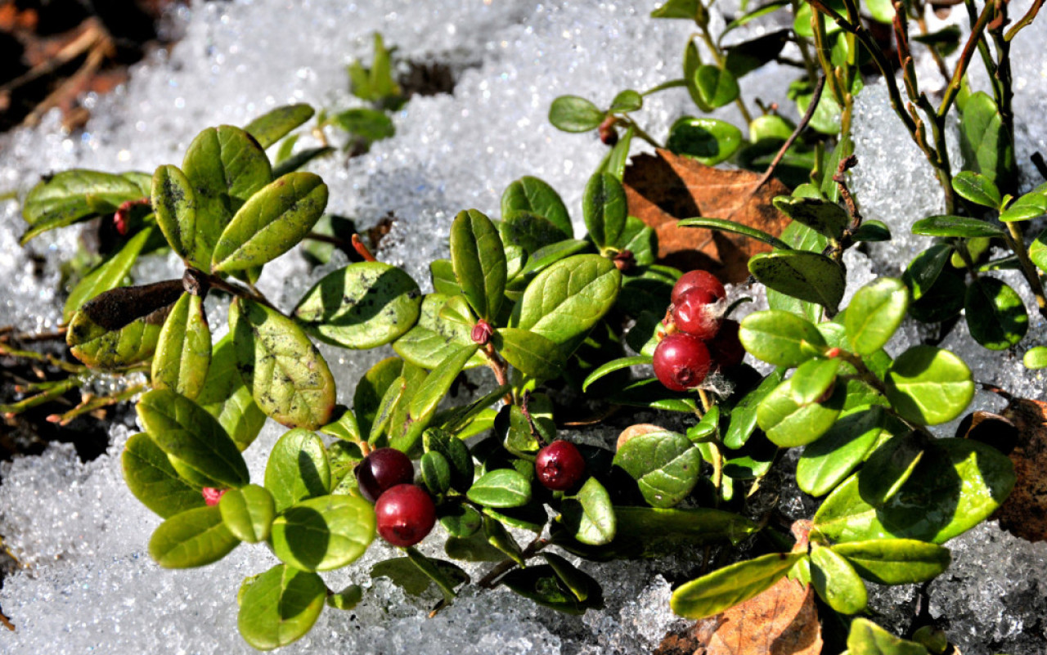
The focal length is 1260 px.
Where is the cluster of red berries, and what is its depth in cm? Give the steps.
Position in the image: (696, 334)
Edges: (685, 389), (707, 272)
Span in the image = sqrt((707 - 685)^2 + (389 - 272)^2) = 119 px
Real span ≈ 1.4 cm
Distance = focal length * real span / span in the image = 1260 * 1.4 / 119 = 14.8 cm
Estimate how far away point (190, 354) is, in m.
0.162
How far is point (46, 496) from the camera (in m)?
0.209
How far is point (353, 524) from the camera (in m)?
0.140
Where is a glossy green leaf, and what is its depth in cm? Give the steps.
Position in the image: (222, 181)
Edges: (200, 262), (236, 127)
Span in the image = sqrt((236 - 200)^2 + (262 - 127)^2) = 140 px
Real span ≈ 1.9 cm
Distance = focal length * real span / span in the image = 1260 * 1.9 / 140 = 17.1 cm
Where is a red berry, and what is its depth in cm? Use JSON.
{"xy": [404, 515], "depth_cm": 14.4}
